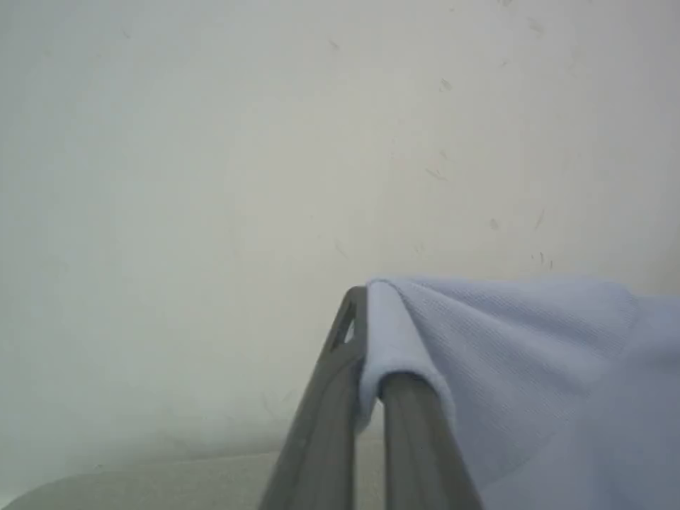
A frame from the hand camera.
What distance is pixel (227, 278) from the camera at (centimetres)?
45.3
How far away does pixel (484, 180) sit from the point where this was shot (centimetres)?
42.4
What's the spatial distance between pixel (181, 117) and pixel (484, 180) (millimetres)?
358
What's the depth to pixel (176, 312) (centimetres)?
46.6
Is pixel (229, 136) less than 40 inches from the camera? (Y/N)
Y
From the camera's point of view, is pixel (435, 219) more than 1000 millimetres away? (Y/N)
N
